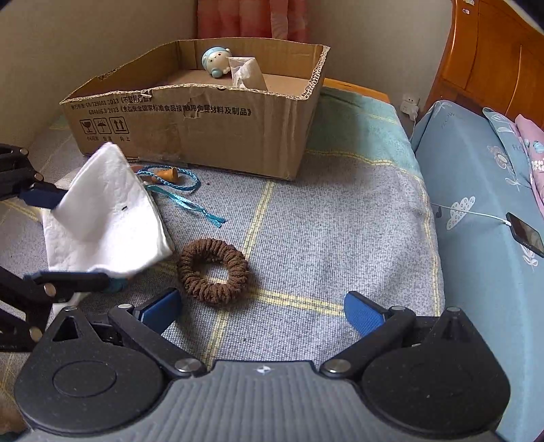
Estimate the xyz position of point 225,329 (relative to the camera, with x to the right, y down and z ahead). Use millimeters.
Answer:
(-23, 56, 140)

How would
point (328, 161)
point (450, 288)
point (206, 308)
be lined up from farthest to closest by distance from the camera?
point (450, 288)
point (328, 161)
point (206, 308)

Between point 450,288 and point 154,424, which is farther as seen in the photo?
point 450,288

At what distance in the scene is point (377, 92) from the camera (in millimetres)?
357

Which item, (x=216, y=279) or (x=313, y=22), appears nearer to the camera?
(x=216, y=279)

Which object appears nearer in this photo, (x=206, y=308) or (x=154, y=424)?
(x=154, y=424)

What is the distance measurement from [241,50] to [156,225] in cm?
33.1

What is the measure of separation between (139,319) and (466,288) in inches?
24.20

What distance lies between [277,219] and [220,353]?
10.3 centimetres

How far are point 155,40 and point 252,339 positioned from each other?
2.361 ft

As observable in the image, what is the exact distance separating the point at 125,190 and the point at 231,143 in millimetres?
85

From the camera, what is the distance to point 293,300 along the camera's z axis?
0.497ft

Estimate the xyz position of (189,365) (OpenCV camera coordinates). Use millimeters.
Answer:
(-18, 33, 55)

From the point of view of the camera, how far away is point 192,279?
0.14 metres

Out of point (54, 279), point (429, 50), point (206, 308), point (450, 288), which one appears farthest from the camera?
point (429, 50)

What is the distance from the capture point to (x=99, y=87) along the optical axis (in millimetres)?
215

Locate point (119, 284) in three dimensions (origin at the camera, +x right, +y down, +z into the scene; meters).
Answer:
(-0.092, 0.032, 0.141)

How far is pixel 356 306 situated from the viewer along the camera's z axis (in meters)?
0.12

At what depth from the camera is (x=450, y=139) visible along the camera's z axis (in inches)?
24.30

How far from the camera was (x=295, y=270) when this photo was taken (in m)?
0.16

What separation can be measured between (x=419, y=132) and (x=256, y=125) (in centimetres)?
102.2

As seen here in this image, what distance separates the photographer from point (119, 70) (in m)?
0.23

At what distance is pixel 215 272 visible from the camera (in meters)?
0.16
